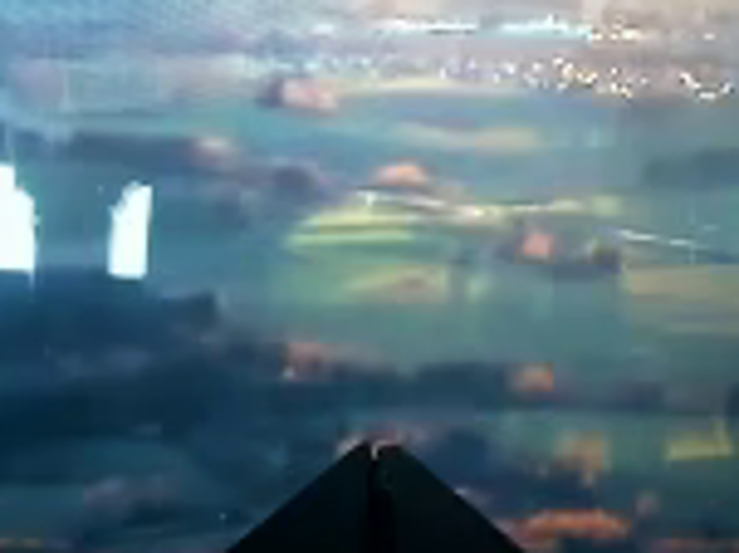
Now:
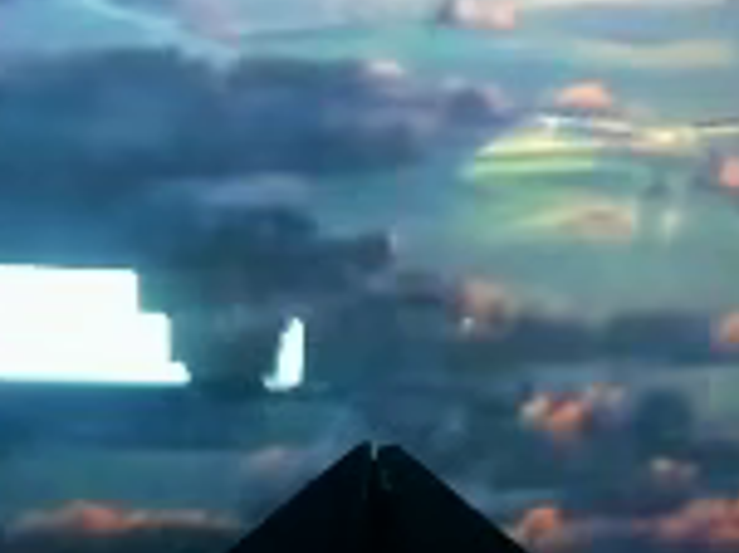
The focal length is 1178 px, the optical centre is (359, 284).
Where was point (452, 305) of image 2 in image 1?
[275, 358]
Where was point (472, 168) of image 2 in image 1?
[295, 238]
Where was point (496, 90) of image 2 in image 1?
[320, 168]
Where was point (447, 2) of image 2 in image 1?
[275, 86]
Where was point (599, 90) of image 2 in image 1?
[416, 170]
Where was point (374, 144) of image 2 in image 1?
[203, 215]
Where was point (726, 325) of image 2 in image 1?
[523, 375]
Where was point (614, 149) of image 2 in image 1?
[428, 222]
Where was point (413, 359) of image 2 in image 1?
[237, 405]
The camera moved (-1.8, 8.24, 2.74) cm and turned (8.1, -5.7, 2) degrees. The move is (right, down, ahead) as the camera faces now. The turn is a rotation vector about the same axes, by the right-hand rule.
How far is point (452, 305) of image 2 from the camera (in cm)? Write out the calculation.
Match in image 1: (275, 358)
Lens distortion: small
With the camera's turn undone = (275, 358) rotated by (-8.1, 5.7, -2) degrees = (398, 529)
Shift in y = 529 − 305 = 224 px
Pixels from centre = 529 − 284 = 245 px
Depth = (focal length × move down − pixels from centre × move ahead) ÷ shift = (1178 × 8.24 − 245 × 2.74) ÷ 224 = (9706.72 − 671.3) ÷ 224 = 9035.42 ÷ 224 = 40.3 cm
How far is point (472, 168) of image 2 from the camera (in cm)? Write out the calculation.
Match in image 1: (295, 238)
Lens distortion: small
With the camera's turn undone = (295, 238) rotated by (-8.1, 5.7, -2) degrees = (414, 405)
Shift in y = 405 − 168 = 237 px
Pixels from centre = 405 − 284 = 121 px
Depth = (focal length × move down − pixels from centre × move ahead) ÷ shift = (1178 × 8.24 − 121 × 2.74) ÷ 237 = (9706.72 − 331.54) ÷ 237 = 9375.18 ÷ 237 = 39.6 cm
